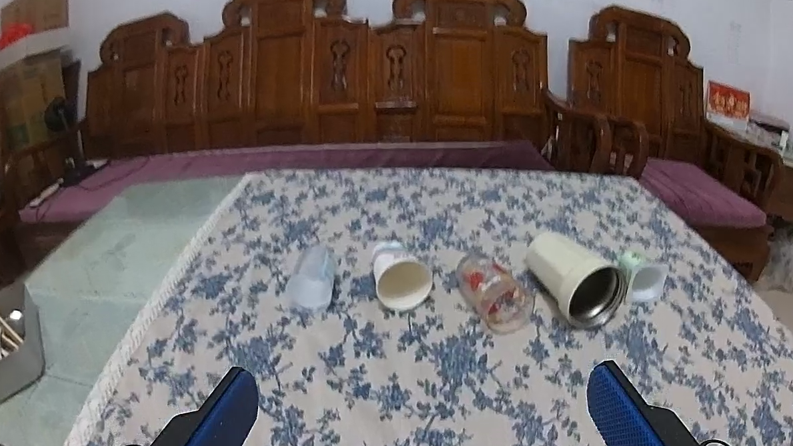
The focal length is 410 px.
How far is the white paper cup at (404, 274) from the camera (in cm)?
51.2
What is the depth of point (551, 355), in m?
0.454
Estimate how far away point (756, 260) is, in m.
1.185
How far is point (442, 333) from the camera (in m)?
0.484
